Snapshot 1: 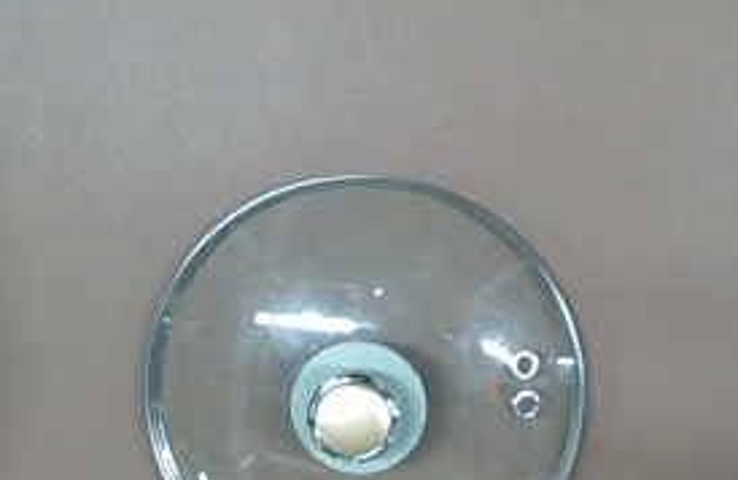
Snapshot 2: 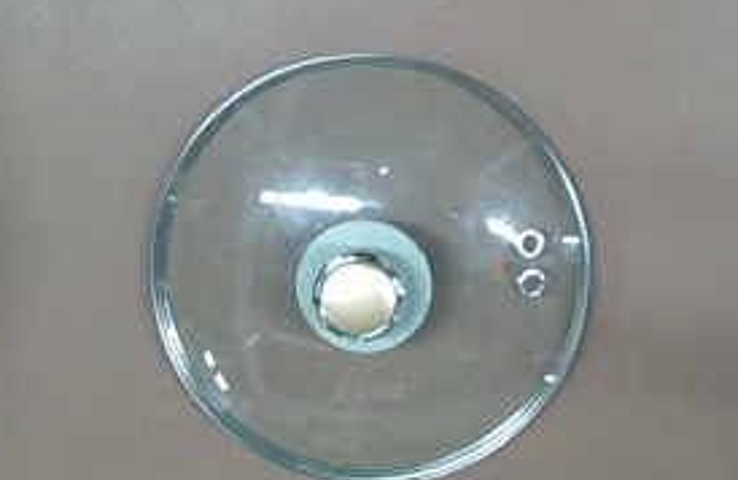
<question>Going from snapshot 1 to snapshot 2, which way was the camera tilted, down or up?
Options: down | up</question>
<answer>down</answer>
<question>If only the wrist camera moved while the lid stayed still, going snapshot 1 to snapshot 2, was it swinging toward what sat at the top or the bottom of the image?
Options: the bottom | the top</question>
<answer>the bottom</answer>
